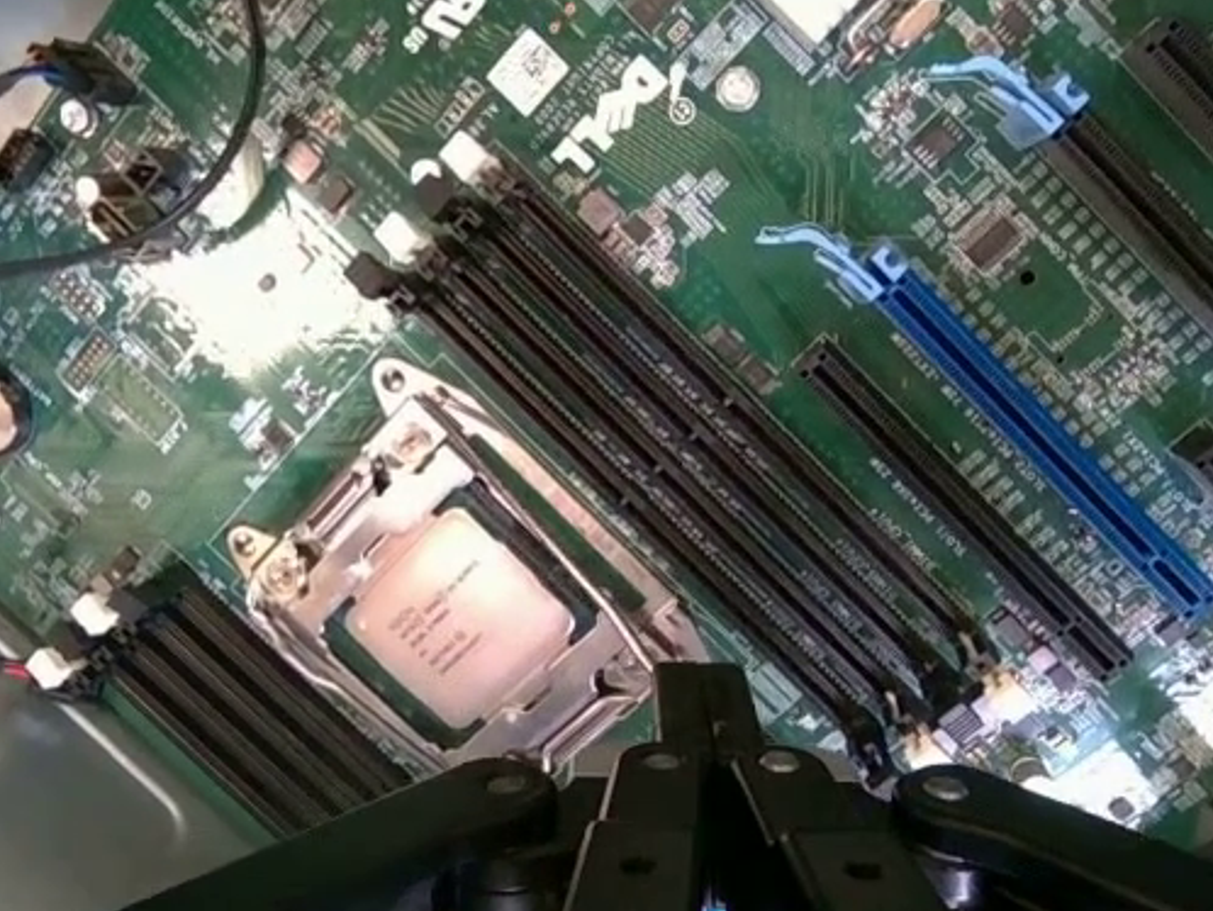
The cpu at <456, 607> is roughly 4.1 cm across.
The motherboard at <646, 188> lies at roughly 19.2 cm from the camera.
The segment joining the motherboard at <646, 188> and the cpu at <456, 607> has a length of 9.8 cm.
